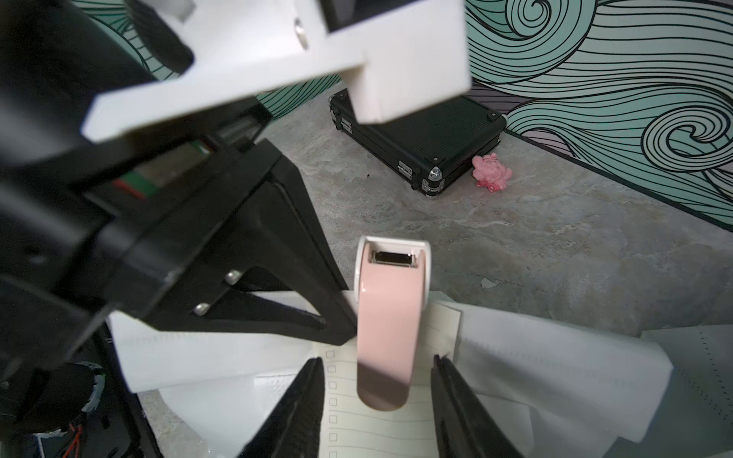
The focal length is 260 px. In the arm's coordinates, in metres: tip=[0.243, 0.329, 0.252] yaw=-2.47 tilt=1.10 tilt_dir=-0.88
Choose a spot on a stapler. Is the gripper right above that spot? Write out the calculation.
Stapler: pixel (386, 329)
Going straight down, the gripper lands at: (376, 381)
Error right in the image: about 0.005 m
Error up in the image: about 0.015 m
Image right, in the arm's axes = (cos(yaw), sin(yaw)) = (cos(-2.47), sin(-2.47)) = (-0.783, -0.622)
Image up, in the arm's axes = (-sin(yaw), cos(yaw)) = (0.622, -0.783)
Move = error right * image right + error up * image up = 0.005 * (-0.783, -0.622) + 0.015 * (0.622, -0.783) = (0.005, -0.015) m
New position = tip + move = (0.243, 0.329) + (0.005, -0.015) = (0.248, 0.314) m
Distance to move = sqrt(0.005^2 + (-0.015)^2) = 0.016 m
Lined up (within 0.02 m)? 0.016 < 0.02, so yes
